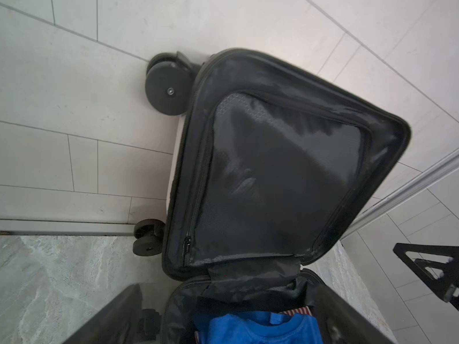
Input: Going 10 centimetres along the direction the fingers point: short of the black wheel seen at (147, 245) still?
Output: yep
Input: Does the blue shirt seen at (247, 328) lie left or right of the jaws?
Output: right
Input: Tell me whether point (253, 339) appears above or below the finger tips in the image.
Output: below
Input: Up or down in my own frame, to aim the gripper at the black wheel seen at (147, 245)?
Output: down
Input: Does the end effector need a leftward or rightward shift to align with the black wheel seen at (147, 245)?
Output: left
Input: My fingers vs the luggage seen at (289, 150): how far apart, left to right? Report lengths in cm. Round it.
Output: right 10 centimetres
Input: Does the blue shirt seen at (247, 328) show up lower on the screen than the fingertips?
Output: yep
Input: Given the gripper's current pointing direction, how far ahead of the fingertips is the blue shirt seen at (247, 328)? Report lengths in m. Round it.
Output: approx. 0.13 metres
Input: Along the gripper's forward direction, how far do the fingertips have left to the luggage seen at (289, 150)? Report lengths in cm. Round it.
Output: approx. 22 centimetres
